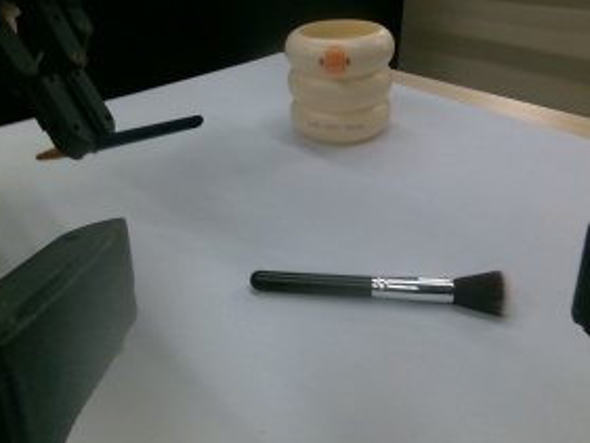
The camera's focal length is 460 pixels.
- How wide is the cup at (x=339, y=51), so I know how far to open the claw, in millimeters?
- ~97 millimeters
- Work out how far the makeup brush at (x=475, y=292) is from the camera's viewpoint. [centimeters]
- ~25.2 centimeters
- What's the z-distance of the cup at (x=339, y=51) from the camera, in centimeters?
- ~39.0 centimeters
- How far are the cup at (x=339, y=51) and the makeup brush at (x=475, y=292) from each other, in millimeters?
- ~236 millimeters
